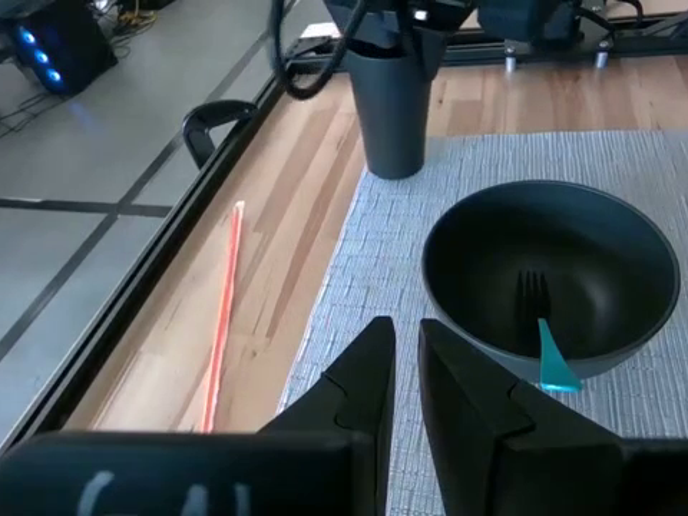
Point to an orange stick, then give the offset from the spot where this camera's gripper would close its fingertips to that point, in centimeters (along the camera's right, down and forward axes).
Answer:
(220, 318), offset (-12.8, 3.5, 32.0)

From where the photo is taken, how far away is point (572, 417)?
0.061 m

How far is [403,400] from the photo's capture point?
0.332 meters

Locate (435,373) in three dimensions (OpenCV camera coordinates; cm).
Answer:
(1.7, 2.2, 8.7)

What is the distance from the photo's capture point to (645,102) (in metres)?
0.504

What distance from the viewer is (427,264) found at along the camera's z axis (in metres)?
0.314

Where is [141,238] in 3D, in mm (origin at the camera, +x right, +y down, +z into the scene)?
(-849, -81, 1999)

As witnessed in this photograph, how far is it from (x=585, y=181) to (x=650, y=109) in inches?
5.80

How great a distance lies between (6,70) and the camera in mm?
3680

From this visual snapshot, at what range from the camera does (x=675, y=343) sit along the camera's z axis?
1.019 ft

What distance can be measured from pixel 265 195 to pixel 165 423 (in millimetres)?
272

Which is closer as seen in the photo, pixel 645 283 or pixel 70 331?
pixel 645 283

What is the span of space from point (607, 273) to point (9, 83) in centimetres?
439.2

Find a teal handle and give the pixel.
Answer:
[549, 353]

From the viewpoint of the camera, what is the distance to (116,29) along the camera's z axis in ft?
12.880

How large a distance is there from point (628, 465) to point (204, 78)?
11.020ft

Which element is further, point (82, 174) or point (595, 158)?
point (82, 174)

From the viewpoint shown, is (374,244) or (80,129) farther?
(80,129)

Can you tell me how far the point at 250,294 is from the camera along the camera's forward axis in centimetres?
44.1
